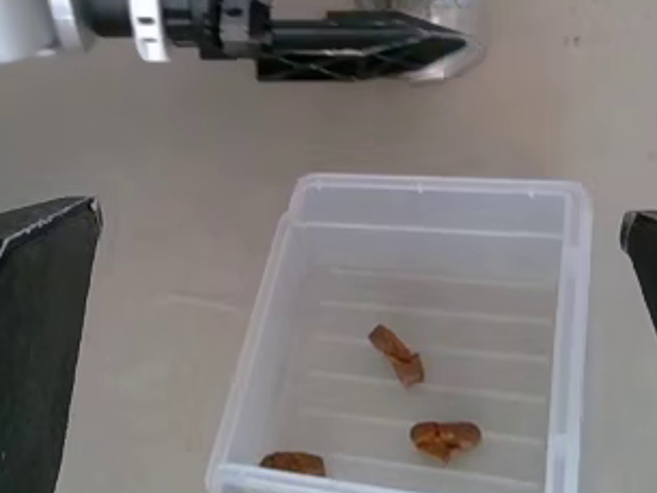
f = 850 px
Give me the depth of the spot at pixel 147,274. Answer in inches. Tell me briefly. The range from the camera to the spot at pixel 147,274 is 13.8 inches.
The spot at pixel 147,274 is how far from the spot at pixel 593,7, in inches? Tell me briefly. Straight-line distance, the spot at pixel 593,7 to the spot at pixel 147,274: 8.7 inches.
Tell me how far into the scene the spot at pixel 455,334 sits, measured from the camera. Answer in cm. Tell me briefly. The spot at pixel 455,334 appears at a camera distance of 30.2 centimeters.
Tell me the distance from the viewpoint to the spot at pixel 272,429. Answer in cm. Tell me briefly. Looking through the camera, the spot at pixel 272,429 is about 30.1 centimeters away.
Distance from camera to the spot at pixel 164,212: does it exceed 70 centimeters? No.
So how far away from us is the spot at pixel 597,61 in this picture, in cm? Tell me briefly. From the lens, the spot at pixel 597,61 is about 34.6 centimeters away.
